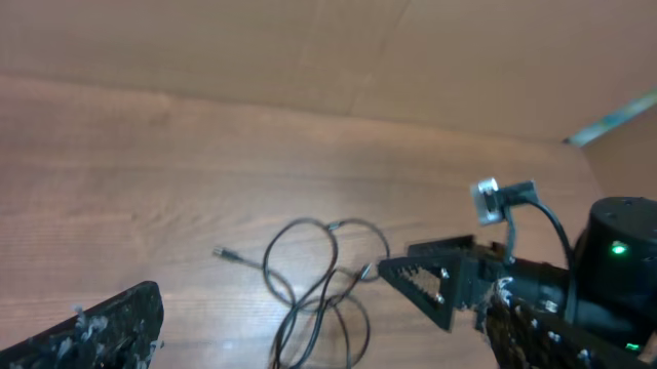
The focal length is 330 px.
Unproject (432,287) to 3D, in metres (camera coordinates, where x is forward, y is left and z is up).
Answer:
(0.291, -0.090, -0.090)

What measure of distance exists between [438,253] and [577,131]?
91.3cm

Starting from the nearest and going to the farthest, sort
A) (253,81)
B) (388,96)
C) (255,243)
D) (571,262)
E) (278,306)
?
(571,262)
(278,306)
(255,243)
(253,81)
(388,96)

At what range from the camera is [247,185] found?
61.2 centimetres

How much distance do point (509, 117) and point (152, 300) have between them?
92.4cm

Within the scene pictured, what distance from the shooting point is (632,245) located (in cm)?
21.9

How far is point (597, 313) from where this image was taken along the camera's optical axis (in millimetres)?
253

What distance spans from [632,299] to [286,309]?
0.429m

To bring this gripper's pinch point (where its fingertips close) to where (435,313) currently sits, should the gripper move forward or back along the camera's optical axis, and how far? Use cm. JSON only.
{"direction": "forward", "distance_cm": 18.1}

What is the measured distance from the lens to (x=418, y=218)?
692 mm

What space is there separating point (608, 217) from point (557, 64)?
0.597 metres

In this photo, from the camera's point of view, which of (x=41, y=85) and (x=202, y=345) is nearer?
(x=202, y=345)

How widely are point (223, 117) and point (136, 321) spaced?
62.5cm

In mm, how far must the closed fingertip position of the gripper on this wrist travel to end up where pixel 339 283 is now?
503

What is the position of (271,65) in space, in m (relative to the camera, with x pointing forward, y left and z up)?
(0.619, 0.109, 0.223)

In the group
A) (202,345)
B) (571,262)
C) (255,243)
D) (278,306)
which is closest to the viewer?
(571,262)

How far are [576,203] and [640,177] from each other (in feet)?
0.520

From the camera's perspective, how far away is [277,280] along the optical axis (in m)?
0.549

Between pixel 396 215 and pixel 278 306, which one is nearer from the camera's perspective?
pixel 278 306

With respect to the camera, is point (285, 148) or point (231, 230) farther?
point (285, 148)

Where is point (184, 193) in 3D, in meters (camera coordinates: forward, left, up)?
(0.569, 0.249, -0.014)

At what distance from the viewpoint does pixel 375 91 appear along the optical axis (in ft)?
2.332

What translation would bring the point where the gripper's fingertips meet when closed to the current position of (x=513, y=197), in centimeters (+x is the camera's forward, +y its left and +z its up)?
(19.7, -16.3, 2.3)

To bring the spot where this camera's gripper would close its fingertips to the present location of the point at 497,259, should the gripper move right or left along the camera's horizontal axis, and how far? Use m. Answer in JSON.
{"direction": "right", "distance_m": 0.141}

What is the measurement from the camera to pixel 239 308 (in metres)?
0.513

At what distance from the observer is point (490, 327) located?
3.78 inches

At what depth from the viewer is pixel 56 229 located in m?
0.486
